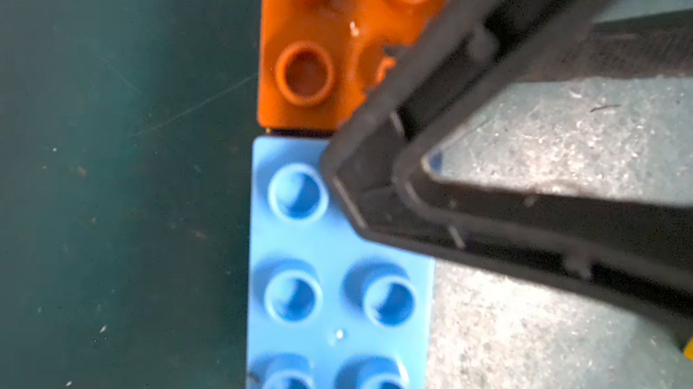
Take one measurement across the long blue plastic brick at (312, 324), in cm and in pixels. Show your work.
Real span ≈ 3.4 cm
Edge pixels: (248, 323), (428, 328)
Span in pixels = sqrt((428 - 248)^2 + (328 - 323)^2) = 180 px
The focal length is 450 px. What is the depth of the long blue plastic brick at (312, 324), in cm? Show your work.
Distance = focal length * real span / span in pixels = 450 * 3.4 / 180 = 8.5 cm
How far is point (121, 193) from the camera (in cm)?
12.6
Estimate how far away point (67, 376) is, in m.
0.129
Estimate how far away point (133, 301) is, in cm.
12.9
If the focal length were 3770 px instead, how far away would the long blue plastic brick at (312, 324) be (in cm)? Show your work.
Distance = focal length * real span / span in pixels = 3770 * 3.4 / 180 = 71.2 cm
